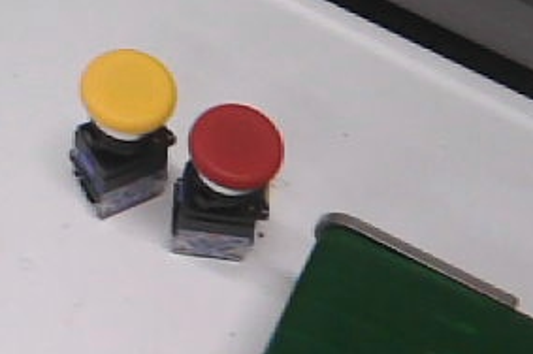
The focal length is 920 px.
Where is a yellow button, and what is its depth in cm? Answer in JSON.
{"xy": [127, 89], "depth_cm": 36.3}
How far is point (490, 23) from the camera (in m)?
0.469
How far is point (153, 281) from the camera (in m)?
0.414
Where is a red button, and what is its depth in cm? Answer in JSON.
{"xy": [236, 145], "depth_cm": 36.0}
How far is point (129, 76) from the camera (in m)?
0.365
